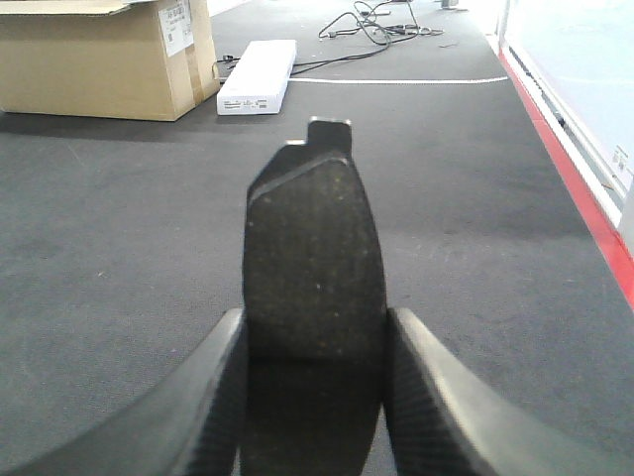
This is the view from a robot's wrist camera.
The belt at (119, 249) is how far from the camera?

65.5 cm

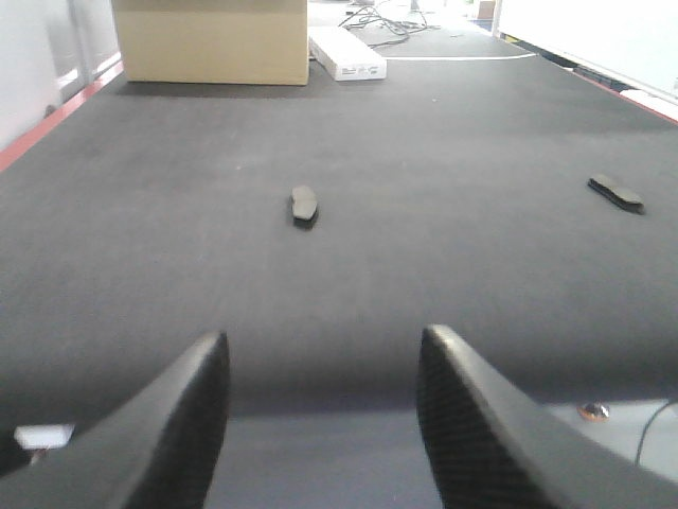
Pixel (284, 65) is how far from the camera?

130.6 cm

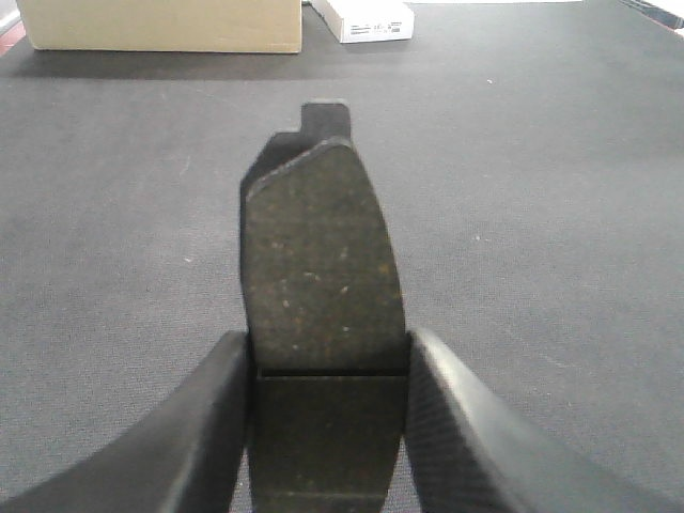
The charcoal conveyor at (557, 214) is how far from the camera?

55.6 cm

